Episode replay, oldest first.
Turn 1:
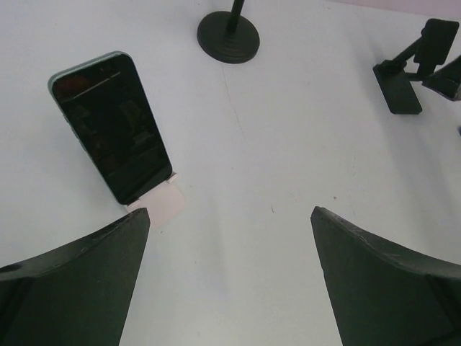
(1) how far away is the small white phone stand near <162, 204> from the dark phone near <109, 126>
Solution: 13.8 cm
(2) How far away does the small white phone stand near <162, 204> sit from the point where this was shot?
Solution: 36.1 cm
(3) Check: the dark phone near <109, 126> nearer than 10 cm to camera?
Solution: no
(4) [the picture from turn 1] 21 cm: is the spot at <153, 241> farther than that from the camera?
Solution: yes
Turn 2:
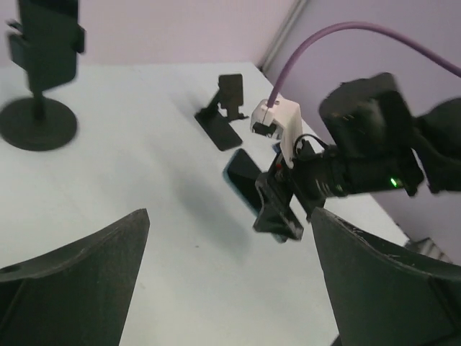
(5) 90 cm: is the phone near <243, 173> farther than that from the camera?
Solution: no
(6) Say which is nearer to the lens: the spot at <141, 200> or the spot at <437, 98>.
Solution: the spot at <141, 200>
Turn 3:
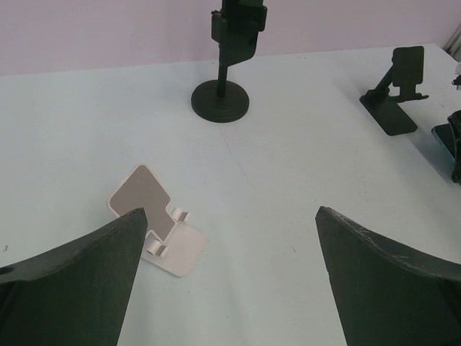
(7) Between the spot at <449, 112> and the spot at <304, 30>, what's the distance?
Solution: 36.6 cm
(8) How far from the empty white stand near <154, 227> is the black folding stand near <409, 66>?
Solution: 52.4 cm
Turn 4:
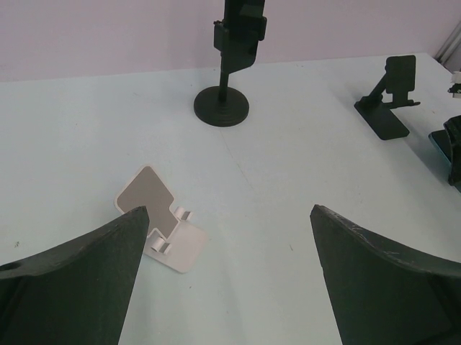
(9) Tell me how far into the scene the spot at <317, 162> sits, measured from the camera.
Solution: 51.8 cm
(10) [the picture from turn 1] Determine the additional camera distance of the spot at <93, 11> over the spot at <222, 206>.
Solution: 7.7 cm
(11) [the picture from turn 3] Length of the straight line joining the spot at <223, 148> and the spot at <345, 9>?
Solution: 44.7 cm
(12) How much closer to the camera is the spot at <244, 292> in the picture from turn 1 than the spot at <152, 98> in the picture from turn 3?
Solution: 22.7 cm
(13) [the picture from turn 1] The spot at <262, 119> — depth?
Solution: 45.4 cm
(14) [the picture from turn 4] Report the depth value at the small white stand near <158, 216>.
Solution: 34.4 cm
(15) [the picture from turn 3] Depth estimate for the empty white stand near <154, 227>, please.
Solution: 34.2 cm
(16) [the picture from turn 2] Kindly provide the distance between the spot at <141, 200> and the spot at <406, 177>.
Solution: 37.8 cm
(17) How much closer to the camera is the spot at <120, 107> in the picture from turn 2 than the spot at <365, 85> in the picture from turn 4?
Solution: 11.4 cm
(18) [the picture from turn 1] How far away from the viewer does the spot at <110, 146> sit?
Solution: 26.1 cm
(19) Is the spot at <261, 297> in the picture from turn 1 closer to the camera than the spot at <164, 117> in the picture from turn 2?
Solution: yes
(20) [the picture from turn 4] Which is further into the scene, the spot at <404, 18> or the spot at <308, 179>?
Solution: the spot at <404, 18>
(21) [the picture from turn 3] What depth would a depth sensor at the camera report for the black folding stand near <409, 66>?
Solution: 52.9 cm
